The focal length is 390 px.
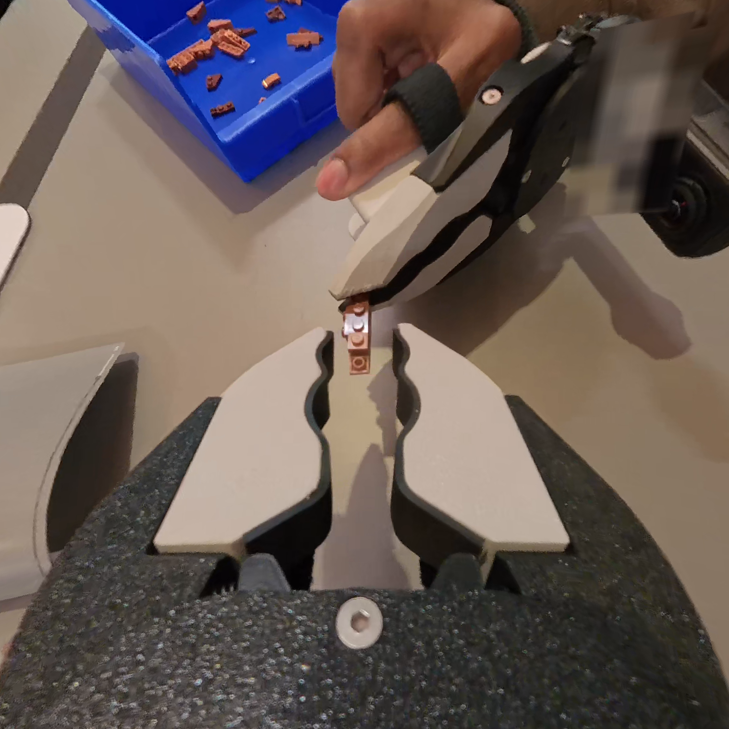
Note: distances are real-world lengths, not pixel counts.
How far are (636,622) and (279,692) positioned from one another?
0.048 meters

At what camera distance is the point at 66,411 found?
213 millimetres

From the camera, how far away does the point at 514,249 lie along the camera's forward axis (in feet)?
0.838

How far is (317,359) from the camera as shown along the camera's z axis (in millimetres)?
108

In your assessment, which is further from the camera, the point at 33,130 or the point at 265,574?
the point at 33,130

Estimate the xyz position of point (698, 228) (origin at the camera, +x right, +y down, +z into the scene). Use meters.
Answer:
(0.135, -0.055, 0.156)

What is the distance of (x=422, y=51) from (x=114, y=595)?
0.670 ft

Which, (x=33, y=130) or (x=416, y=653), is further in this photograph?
(x=33, y=130)

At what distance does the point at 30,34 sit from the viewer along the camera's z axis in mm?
465

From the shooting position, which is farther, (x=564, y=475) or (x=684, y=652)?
(x=564, y=475)

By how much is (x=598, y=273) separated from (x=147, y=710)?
0.908 ft

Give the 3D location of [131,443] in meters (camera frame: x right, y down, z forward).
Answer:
(-0.147, 0.050, 0.245)

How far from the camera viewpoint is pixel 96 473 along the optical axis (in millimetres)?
241

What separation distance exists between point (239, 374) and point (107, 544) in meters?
0.195

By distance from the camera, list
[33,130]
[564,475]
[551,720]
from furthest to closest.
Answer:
[33,130] > [564,475] > [551,720]

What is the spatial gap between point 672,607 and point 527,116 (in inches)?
6.41

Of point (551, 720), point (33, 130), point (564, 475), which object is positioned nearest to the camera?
point (551, 720)

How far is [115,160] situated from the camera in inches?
13.90

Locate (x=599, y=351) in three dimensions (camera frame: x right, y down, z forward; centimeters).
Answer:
(13.5, -0.8, 22.2)

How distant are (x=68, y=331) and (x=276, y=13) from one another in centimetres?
37.2

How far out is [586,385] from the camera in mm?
216

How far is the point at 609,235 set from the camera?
0.816ft

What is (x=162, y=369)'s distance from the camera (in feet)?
0.860
